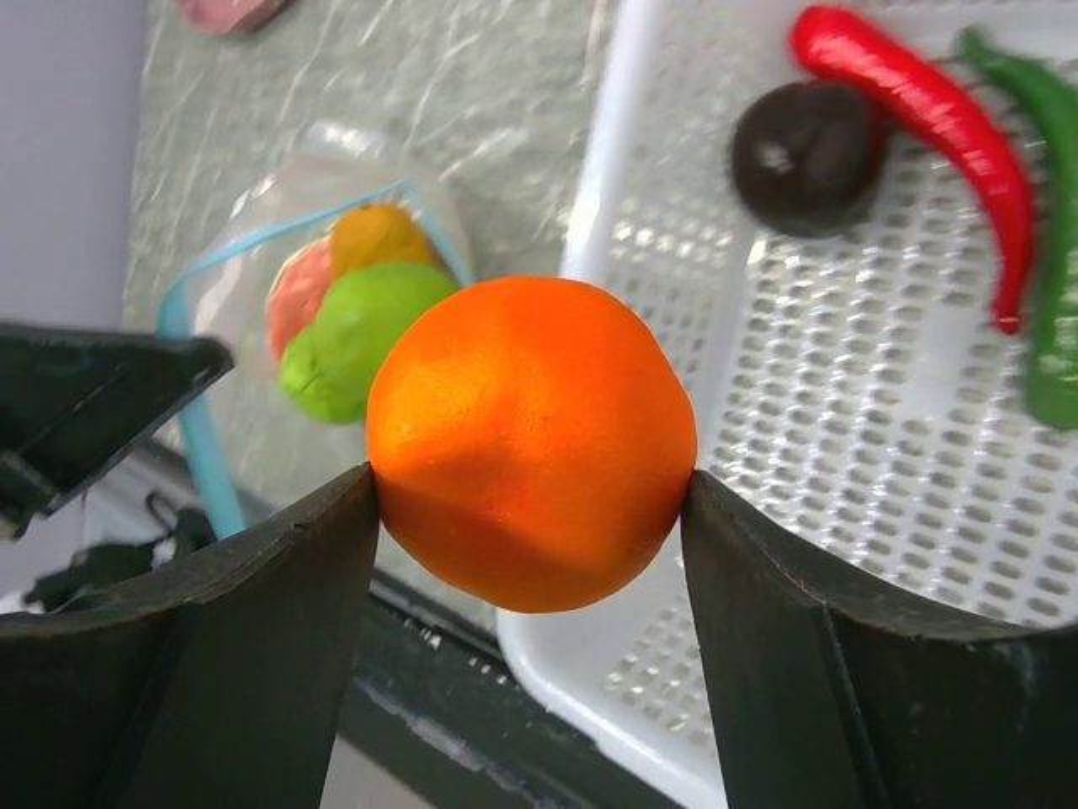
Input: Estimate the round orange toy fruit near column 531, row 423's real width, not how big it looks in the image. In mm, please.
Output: 69 millimetres
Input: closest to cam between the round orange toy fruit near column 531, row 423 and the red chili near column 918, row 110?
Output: the round orange toy fruit
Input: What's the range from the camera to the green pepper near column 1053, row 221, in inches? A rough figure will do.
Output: 10 inches
